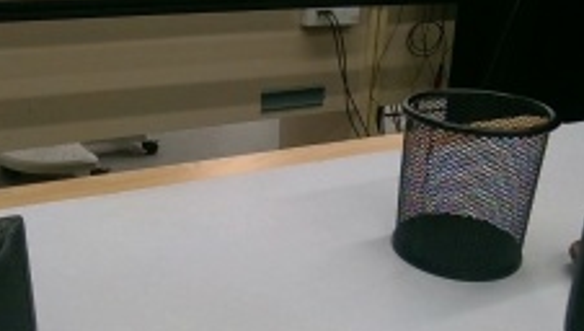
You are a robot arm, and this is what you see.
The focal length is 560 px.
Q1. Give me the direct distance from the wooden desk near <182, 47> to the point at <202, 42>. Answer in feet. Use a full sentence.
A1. The point at <202, 42> lies at a distance from the wooden desk near <182, 47> of about 0.2 ft.

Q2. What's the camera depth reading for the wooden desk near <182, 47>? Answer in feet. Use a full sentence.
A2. The distance between the lens and the wooden desk near <182, 47> is 4.9 ft.

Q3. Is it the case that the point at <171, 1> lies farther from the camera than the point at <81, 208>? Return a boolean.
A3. True

